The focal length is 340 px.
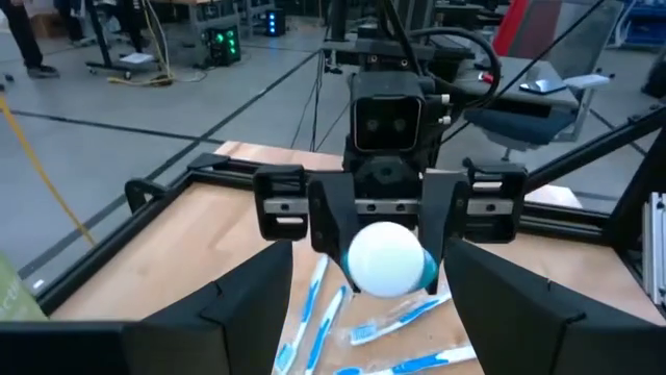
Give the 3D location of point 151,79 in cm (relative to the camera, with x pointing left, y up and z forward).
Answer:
(204.5, 123.2, 371.2)

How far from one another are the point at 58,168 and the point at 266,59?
3.190 meters

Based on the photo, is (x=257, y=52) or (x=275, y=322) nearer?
(x=275, y=322)

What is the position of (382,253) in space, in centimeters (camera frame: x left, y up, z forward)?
(-1.4, -1.9, 10.2)

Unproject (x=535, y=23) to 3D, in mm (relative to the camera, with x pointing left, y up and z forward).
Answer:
(-1215, 1018, 2030)

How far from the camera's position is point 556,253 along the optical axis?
50.6 cm

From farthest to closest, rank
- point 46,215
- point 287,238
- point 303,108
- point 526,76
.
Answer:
point 303,108 > point 46,215 > point 526,76 > point 287,238

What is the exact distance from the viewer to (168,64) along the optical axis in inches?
155.82

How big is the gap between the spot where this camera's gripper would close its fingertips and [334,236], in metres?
0.111

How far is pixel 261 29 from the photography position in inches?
212.65

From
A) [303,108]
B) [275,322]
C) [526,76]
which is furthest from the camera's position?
[303,108]

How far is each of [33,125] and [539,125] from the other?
365.7 cm

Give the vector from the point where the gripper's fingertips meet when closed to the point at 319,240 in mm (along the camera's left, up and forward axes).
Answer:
(21, -14, 121)

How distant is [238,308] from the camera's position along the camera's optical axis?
63 millimetres

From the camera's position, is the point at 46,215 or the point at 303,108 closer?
the point at 46,215

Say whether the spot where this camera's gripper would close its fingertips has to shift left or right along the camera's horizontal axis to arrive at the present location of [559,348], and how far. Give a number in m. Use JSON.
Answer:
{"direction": "right", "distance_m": 0.030}

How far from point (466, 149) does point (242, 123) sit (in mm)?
1863

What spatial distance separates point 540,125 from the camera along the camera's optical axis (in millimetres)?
1688

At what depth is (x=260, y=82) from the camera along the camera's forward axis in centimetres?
391.3

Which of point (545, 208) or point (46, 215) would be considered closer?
point (545, 208)

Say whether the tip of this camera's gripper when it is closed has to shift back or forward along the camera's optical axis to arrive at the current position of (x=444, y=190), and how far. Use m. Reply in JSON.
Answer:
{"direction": "forward", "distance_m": 0.097}

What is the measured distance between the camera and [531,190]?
50.5cm

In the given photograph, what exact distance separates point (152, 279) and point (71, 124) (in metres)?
3.153

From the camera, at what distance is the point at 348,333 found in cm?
37.8

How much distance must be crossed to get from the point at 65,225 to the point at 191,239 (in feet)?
5.743

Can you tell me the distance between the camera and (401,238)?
0.343 feet
